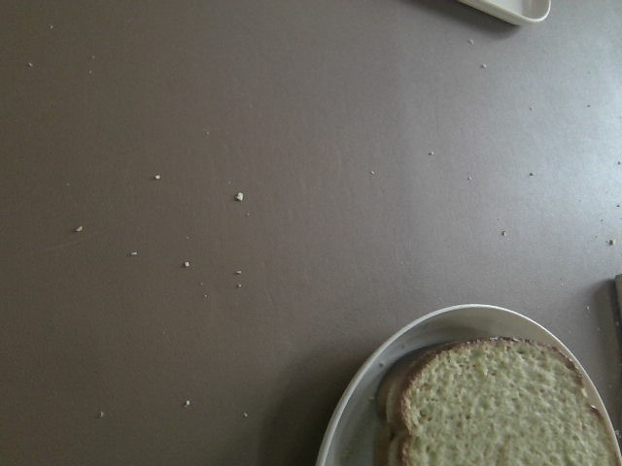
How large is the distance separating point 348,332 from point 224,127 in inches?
4.94

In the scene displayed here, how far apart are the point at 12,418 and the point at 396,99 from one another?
0.258 metres

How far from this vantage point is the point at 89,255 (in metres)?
0.196

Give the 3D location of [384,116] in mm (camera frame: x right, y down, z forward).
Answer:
(45, -74, 281)

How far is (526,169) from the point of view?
32.4 centimetres

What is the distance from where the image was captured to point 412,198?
0.276 metres

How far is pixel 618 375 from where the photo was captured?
1.039ft

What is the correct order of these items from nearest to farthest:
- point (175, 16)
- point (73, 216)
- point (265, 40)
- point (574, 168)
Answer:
point (73, 216) → point (175, 16) → point (265, 40) → point (574, 168)

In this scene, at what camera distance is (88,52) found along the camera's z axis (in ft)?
0.705

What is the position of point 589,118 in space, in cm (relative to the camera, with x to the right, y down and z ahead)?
(22.9, -9.6, 37.1)

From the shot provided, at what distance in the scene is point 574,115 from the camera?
36.3 centimetres

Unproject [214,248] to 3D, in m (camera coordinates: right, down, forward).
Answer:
(-0.047, 0.006, 0.219)

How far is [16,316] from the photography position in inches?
7.09

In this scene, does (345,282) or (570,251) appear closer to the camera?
(345,282)

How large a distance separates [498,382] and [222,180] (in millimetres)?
165

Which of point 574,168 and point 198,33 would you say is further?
point 574,168

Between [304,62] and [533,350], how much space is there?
7.83 inches

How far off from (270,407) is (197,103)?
0.155 metres

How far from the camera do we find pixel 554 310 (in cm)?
30.5

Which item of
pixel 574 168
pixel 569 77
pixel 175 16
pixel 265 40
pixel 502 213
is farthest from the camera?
pixel 569 77

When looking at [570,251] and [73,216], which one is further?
[570,251]

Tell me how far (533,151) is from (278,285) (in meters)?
0.225

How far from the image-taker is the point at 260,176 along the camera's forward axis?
0.779 ft
